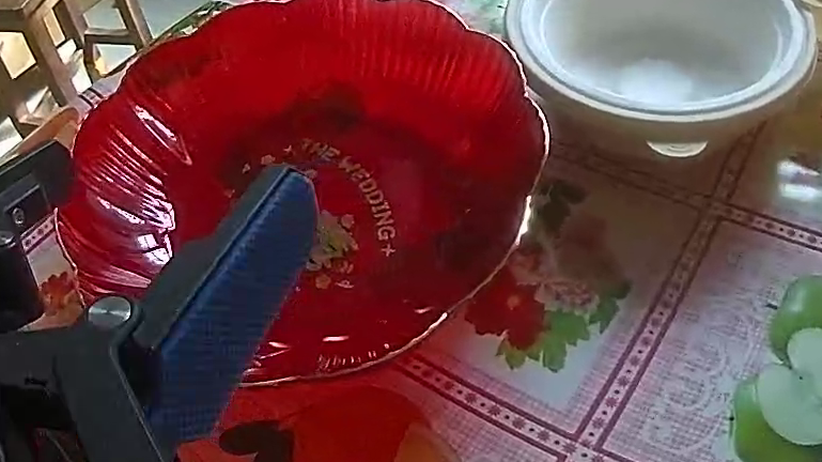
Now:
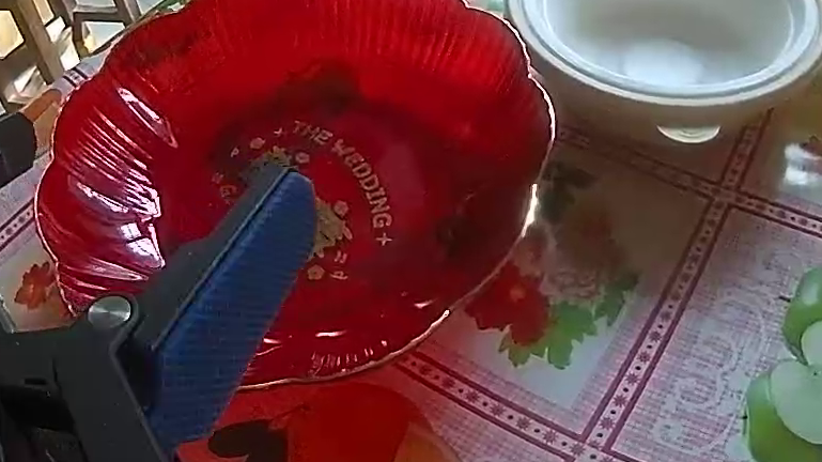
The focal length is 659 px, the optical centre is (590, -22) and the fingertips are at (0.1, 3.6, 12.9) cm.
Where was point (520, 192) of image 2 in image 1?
[515, 205]
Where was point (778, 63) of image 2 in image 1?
[766, 80]
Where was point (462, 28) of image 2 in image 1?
[462, 50]
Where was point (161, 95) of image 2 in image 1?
[175, 114]
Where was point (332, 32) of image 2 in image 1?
[339, 54]
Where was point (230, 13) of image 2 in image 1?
[240, 36]
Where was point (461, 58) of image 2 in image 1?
[461, 78]
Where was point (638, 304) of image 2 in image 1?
[630, 311]
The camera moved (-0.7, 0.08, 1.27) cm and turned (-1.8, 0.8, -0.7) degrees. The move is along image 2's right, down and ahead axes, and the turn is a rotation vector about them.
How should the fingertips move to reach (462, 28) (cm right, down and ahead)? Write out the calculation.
Same point in image 1: (462, 50)
Lens distortion: small
Corrected for the turn = (462, 50) rotated by (1.8, -0.8, 0.7) degrees = (452, 28)
Parallax in x = 452 − 462 = -10 px
Pixels from centre = 452 − 590 = -138 px
Depth = (focal length × move right − pixels from centre × move ahead) / parallax = (659 × (-0.7) − (-138) × 1.27) / (-10) = (-461.3 − (-175.26)) / (-10) = -286.04 / (-10) = 28.6 cm
Right of the camera = (x − centre x) × depth / focal length = (462 − 590) × 28.6 / 659 = -5.6 cm
Down from the camera = (y − centre y) × depth / focal length = (28 − (-22)) × 28.6 / 659 = 2.2 cm
Offset = (right, down, depth) − fingertips = (-5.6, 2.2, 28.6) − (0.1, 3.6, 12.9) = (-5.7, -1.4, 15.7) cm
Would closing now pinch that exact spot? no
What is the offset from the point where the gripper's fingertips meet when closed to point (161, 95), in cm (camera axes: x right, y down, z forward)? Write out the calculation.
Same point in image 1: (175, 114)
Lens distortion: too large to triangulate
Depth ≈ 24.3 cm
Right of the camera ≈ -18.9 cm
Down from the camera ≈ 5.2 cm
Offset = (right, down, depth) − fingertips = (-18.9, 5.2, 24.3) − (0.1, 3.6, 12.9) = (-19.0, 1.6, 11.4) cm
Would closing now pinch that exact spot? no
